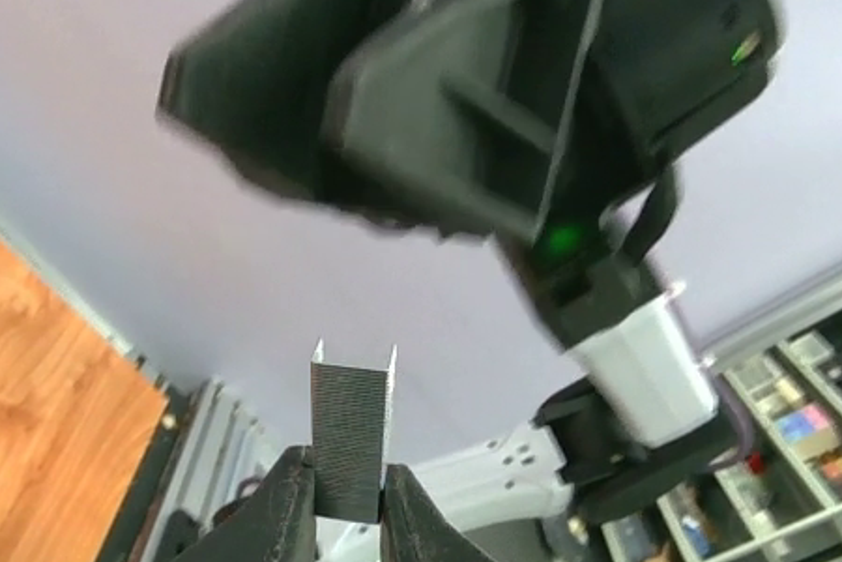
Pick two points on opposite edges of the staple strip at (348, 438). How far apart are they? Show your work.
Actual span: about 1.3 cm
Edges: (313, 438), (388, 438)
Span in the image = 388 - 313 = 75 px
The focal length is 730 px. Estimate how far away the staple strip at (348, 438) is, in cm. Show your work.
Distance = focal length * actual span / span in the image = 730 * 1.3 / 75 = 12.7 cm
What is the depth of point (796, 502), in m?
3.950
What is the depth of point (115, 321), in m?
0.811
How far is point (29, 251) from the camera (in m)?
0.732
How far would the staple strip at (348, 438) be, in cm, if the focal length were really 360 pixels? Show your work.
Distance = focal length * actual span / span in the image = 360 * 1.3 / 75 = 6.2 cm
